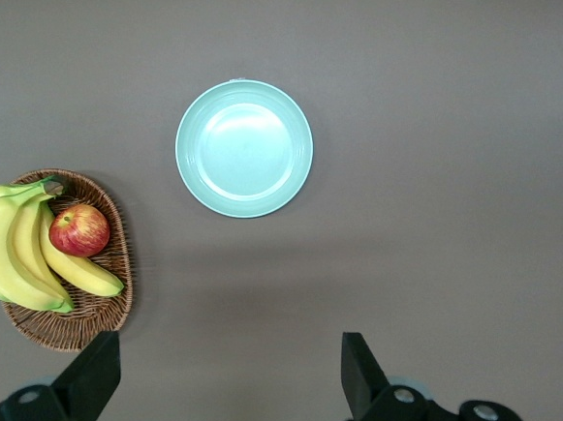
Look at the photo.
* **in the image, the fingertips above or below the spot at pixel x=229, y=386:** above
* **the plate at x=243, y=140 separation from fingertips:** 42.1 cm
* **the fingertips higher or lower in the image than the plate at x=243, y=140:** lower
